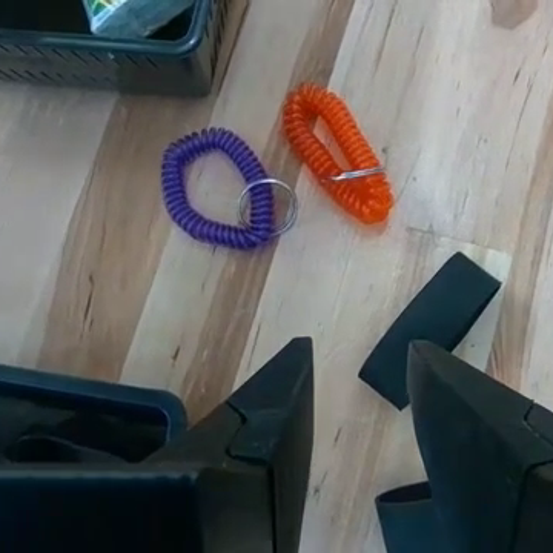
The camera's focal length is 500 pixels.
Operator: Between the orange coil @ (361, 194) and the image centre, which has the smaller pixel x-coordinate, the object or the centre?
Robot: the centre
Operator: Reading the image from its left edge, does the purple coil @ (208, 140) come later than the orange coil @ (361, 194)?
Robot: no
